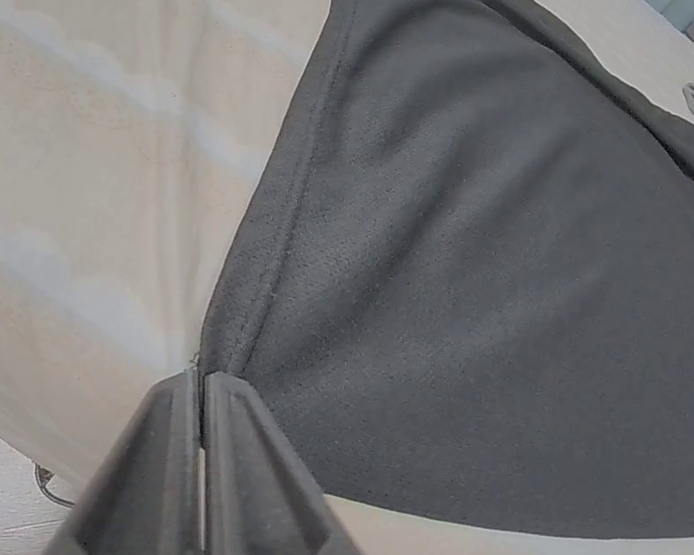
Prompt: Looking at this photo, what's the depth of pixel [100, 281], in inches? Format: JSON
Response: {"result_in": 5}

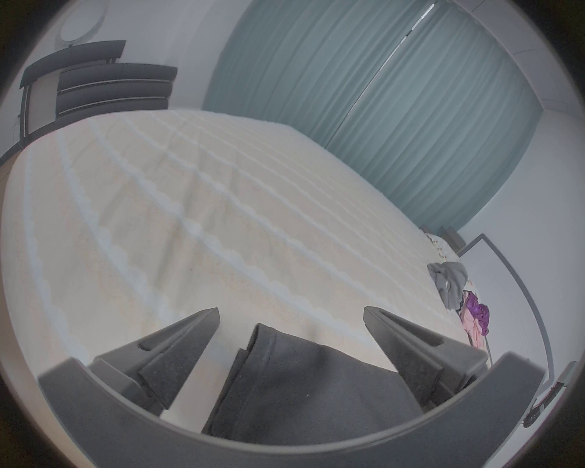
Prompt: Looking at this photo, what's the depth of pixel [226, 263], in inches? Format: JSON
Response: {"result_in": 6}

